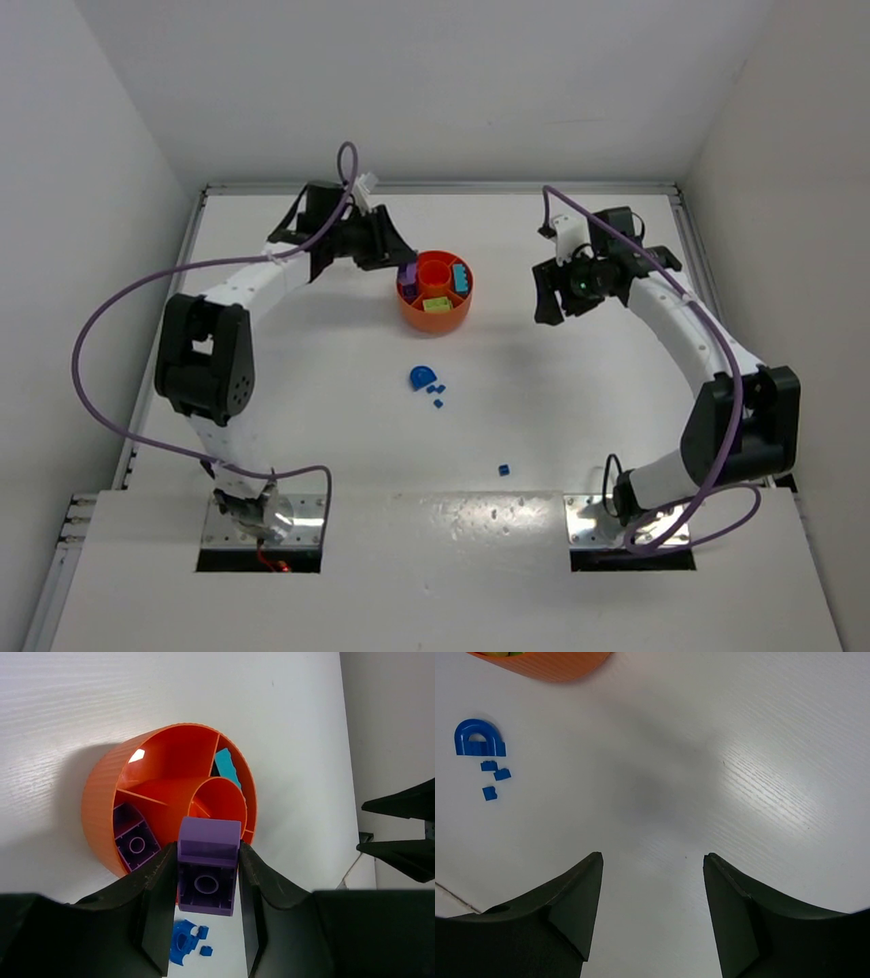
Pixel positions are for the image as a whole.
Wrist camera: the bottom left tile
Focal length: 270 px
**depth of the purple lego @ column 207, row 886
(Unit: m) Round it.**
About 0.14 m from the camera.

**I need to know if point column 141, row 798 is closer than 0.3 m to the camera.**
Yes.

